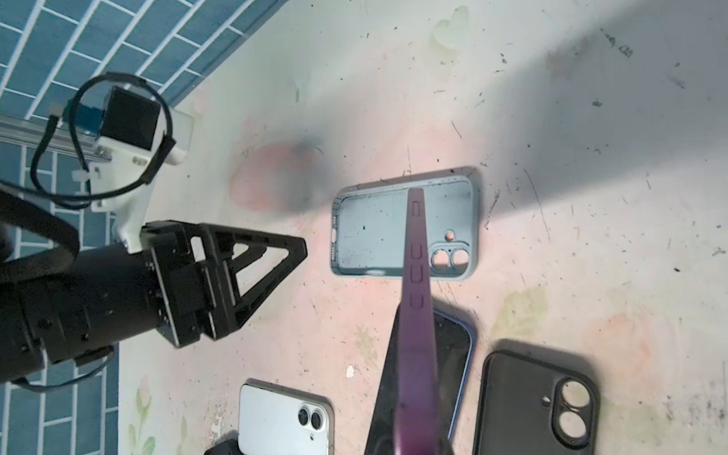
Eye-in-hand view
Of point 13,415 and point 569,157, which one is farther from the camera? Point 13,415.
How far away from the viewer does point 447,383 sit in centimetres? Approximately 26.8 centimeters.
What's the length of the vector from point 447,383 to point 695,29 in centimetres? Approximately 25.9 centimeters.
